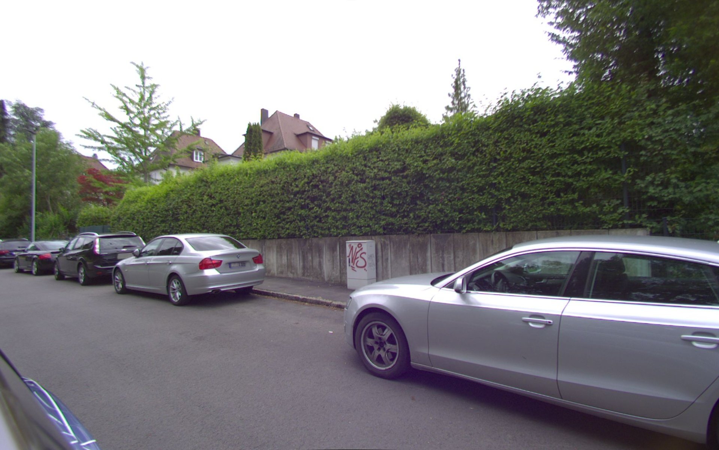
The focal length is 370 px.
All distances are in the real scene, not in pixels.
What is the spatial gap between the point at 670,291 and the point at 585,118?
3.59 metres

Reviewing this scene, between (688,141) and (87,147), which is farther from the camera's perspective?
(87,147)

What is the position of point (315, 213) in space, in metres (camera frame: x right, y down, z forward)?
(-1.07, -0.28, 10.29)

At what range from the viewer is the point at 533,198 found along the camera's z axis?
20.8ft

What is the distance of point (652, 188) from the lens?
538 cm

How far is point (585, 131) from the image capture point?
5.96m

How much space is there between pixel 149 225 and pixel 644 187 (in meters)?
16.3

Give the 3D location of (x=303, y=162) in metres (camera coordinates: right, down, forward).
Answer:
(-1.39, -1.66, 10.36)

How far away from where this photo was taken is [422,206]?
7.69 metres

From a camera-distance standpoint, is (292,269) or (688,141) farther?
(292,269)

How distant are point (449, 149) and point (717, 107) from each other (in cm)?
415

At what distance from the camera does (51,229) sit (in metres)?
26.0

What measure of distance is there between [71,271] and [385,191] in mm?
10061

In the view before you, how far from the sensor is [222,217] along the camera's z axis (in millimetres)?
12431

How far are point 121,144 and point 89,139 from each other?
223 cm

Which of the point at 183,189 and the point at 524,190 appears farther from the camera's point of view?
the point at 183,189

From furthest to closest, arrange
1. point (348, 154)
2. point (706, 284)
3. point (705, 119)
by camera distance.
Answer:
point (348, 154)
point (705, 119)
point (706, 284)

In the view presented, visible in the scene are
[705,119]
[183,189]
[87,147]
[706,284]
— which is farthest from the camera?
[87,147]

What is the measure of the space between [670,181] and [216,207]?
1165cm

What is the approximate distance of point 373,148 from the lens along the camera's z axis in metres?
8.90

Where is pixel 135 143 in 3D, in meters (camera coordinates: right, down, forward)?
(-15.64, -5.56, 26.80)

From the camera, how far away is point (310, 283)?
9529 mm

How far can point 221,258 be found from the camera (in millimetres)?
7347
